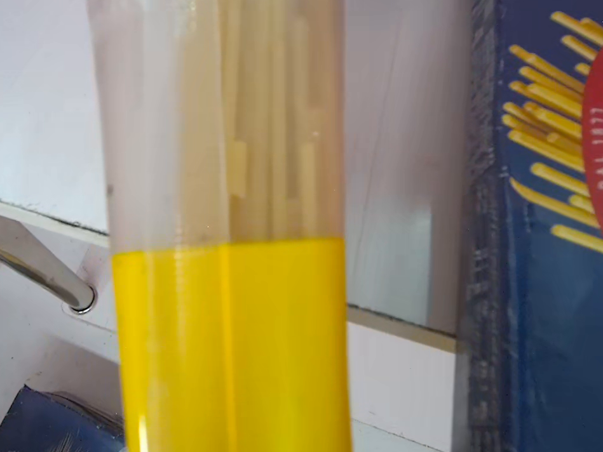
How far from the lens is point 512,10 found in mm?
154

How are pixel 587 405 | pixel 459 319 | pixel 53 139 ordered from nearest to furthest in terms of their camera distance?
pixel 587 405, pixel 459 319, pixel 53 139

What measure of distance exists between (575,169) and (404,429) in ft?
1.059

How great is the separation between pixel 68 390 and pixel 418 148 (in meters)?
0.453

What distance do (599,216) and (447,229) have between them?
4.5 cm

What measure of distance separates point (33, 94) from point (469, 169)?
7.26 inches

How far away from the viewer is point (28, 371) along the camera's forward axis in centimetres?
45.4

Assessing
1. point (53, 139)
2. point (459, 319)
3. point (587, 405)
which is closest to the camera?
point (587, 405)

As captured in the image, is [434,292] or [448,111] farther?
[448,111]

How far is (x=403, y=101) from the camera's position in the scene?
0.181 meters

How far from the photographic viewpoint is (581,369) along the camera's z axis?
10.8cm

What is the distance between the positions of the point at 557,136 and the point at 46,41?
21.7cm

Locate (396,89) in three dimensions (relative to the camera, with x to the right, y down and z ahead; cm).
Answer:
(3.9, -5.5, 18.4)

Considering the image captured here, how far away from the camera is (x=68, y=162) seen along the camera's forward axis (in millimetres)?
164

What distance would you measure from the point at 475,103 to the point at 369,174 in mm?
42

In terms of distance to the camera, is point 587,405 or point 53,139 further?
point 53,139

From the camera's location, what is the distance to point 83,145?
0.167 metres

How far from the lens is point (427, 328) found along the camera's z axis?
0.144m

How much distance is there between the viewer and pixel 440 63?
190 mm

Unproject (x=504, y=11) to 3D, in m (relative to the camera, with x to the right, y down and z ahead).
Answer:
(0.069, -0.071, 0.155)

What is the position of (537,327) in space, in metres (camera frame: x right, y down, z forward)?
(0.055, 0.022, 0.113)

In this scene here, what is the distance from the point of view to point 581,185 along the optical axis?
124 millimetres

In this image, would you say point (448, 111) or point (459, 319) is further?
point (448, 111)
